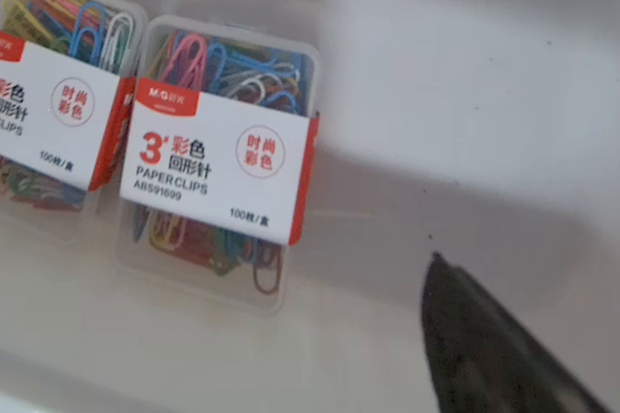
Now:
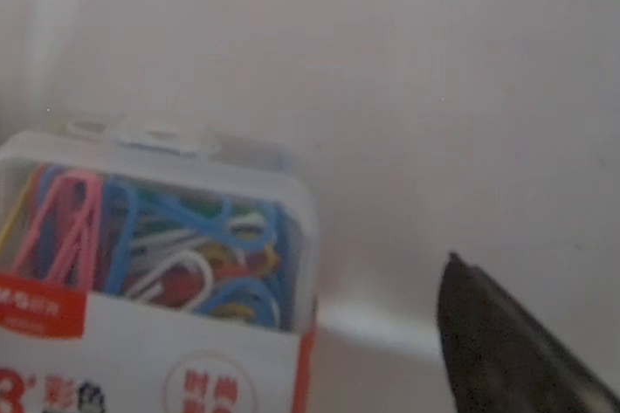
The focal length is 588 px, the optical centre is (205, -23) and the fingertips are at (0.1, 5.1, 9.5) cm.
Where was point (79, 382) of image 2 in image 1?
[191, 140]
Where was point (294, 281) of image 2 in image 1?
[305, 95]
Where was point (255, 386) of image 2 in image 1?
[284, 145]
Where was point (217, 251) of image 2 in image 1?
[268, 79]
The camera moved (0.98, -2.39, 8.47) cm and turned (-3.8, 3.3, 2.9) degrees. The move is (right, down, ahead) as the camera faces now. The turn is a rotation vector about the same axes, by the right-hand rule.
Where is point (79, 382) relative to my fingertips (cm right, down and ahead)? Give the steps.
Same point in image 1: (191, 140)
Lens distortion: small
With the camera's turn undone = (191, 140) rotated by (3.8, -3.3, -2.9) degrees = (165, 100)
Disparity in y = 100 − 382 = -282 px
Pixels from centre = 100 − (-23) = 123 px
Depth = (focal length × move down − pixels from centre × move ahead) ÷ disparity = (588 × (-2.39) − 123 × 8.47) ÷ (-282) = (-1405.32 − 1041.81) ÷ (-282) = -2447.13 ÷ (-282) = 8.7 cm
Right of the camera ≈ -1.9 cm
Down from the camera ≈ 5.6 cm
Offset = (right, down, depth) − fingertips = (-1.9, 5.6, 8.7) − (0.1, 5.1, 9.5) = (-2.0, 0.5, -0.8) cm
Between the fingers? yes
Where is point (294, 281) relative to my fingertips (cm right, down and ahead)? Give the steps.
Same point in image 1: (305, 95)
Lens distortion: small
With the camera's turn undone = (305, 95) rotated by (3.8, -3.3, -2.9) degrees = (274, 50)
Disparity in y = 50 − 281 = -231 px
Pixels from centre = 50 − (-23) = 73 px
Depth = (focal length × move down − pixels from centre × move ahead) ÷ disparity = (588 × (-2.39) − 73 × 8.47) ÷ (-231) = (-1405.32 − 618.31) ÷ (-231) = -2023.63 ÷ (-231) = 8.8 cm
Right of the camera ≈ 1.3 cm
Down from the camera ≈ 4.2 cm
Offset = (right, down, depth) − fingertips = (1.3, 4.2, 8.8) − (0.1, 5.1, 9.5) = (1.2, -0.9, -0.7) cm
Between the fingers? maybe
